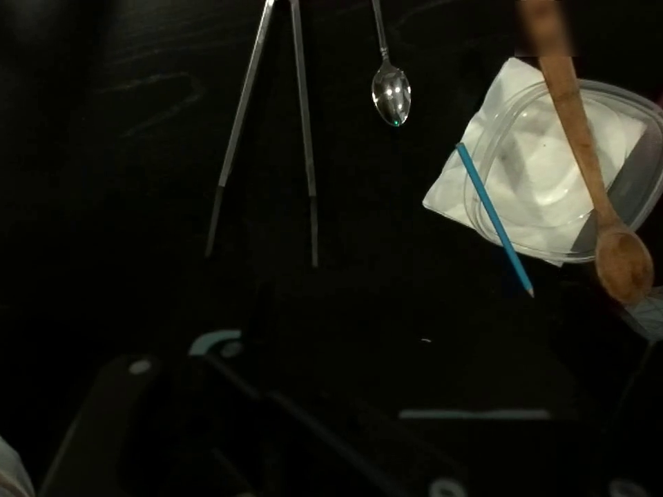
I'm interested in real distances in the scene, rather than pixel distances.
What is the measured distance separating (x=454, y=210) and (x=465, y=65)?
0.480ft

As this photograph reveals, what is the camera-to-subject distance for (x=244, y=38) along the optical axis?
47.4 centimetres

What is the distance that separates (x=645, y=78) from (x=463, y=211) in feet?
0.68

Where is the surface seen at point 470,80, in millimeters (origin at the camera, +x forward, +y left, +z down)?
(493, -134, -162)

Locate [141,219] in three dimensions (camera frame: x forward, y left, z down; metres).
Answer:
(0.555, 0.211, -0.032)

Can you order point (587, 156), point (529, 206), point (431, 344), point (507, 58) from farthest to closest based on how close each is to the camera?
point (431, 344)
point (529, 206)
point (507, 58)
point (587, 156)

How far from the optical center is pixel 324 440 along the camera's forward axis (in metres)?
0.08

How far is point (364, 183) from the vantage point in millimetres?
539

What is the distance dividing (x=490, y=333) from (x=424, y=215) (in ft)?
0.60

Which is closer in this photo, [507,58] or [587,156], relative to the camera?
[587,156]

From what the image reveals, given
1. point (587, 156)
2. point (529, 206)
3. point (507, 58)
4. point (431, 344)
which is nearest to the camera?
point (587, 156)

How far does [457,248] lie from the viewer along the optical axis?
1.883 ft

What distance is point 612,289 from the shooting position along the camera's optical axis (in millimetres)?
484

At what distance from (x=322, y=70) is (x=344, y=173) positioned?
10.6cm

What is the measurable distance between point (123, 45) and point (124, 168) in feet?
0.40

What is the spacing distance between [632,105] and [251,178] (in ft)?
1.19

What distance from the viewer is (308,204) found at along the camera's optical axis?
21.59 inches

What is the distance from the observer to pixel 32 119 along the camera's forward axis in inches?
19.91

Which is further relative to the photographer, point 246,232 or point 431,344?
point 431,344

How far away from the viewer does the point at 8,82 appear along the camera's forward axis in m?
0.49

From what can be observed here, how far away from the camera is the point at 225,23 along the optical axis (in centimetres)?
46.8

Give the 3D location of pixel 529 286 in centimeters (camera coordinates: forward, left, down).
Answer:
(48.5, -18.7, 3.6)

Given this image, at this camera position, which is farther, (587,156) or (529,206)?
(529,206)
